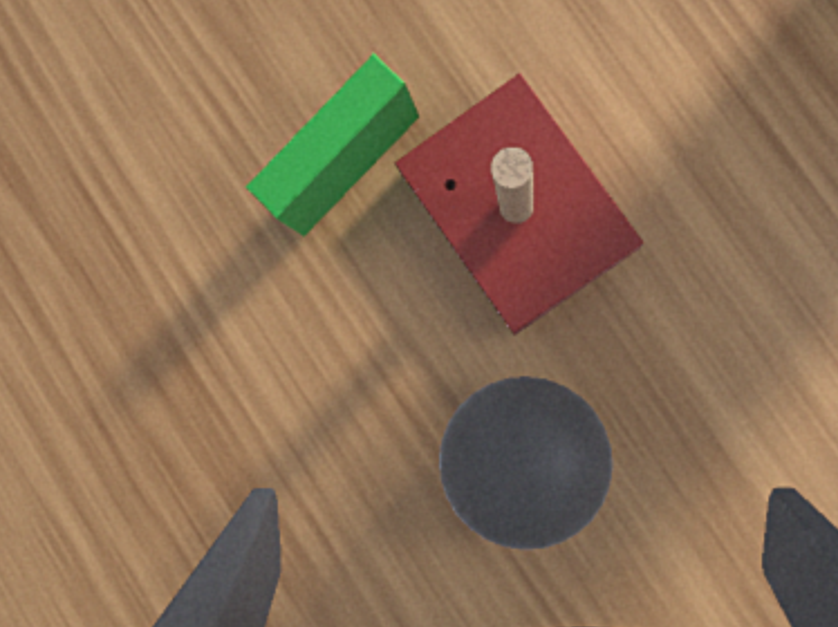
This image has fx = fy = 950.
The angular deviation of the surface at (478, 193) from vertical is 90°.
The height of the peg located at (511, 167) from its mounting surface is 6 centimetres.
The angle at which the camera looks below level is 81°.
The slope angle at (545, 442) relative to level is 22°.
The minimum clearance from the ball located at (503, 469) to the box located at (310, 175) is 9 centimetres.
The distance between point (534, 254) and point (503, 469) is 8 centimetres.
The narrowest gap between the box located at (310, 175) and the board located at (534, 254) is 1 centimetre.
